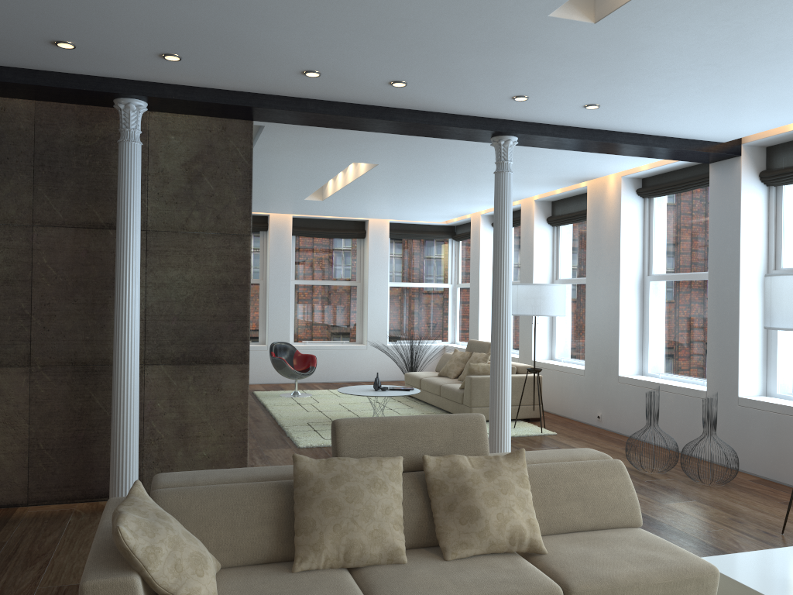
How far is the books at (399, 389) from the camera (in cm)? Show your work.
Opposite edges: (387, 388), (415, 389)
Actual span ≈ 33.9 cm
Span in the image = sqrt((415 - 387)^2 + (389 - 388)^2) = 28 px
Focal length ≈ 690 px
Distance = focal length * actual span / span in the image = 690 * 33.9 / 28 = 835.4 cm
